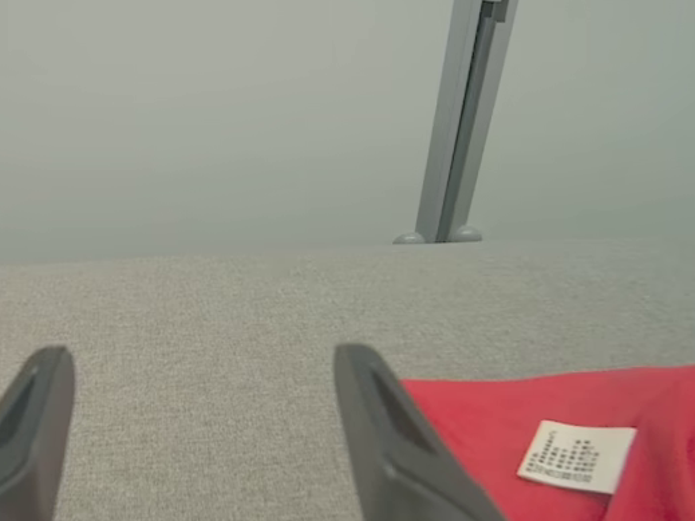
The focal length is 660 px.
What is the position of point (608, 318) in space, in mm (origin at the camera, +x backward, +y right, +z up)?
(-398, 144, -34)

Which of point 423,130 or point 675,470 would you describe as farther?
point 423,130

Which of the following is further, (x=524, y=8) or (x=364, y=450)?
(x=524, y=8)

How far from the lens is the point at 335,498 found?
0.251 meters

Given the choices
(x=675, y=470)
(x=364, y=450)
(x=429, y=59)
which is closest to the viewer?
(x=364, y=450)

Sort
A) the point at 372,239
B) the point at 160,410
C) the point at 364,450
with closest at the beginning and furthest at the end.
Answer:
the point at 364,450, the point at 160,410, the point at 372,239

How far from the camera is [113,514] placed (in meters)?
0.229

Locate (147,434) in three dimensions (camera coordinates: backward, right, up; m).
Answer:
(-0.270, -0.086, -0.076)

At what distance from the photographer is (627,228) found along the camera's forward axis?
89.5 cm

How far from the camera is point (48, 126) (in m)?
0.644

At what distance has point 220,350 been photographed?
33.3 cm

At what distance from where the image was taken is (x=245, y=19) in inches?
25.75

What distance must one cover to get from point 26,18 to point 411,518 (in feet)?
2.168

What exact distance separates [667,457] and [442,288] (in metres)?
0.221

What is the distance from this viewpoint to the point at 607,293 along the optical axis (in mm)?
430

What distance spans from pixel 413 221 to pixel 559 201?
0.180 m

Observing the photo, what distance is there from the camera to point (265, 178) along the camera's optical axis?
0.732 meters

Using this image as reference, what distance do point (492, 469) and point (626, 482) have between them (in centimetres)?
4.7

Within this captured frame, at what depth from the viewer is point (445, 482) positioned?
0.253 feet

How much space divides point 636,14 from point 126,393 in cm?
69.0

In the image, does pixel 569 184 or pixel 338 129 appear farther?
pixel 569 184

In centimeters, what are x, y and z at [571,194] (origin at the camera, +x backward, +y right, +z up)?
(-85.3, 26.0, 7.5)

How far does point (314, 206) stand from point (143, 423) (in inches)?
20.04
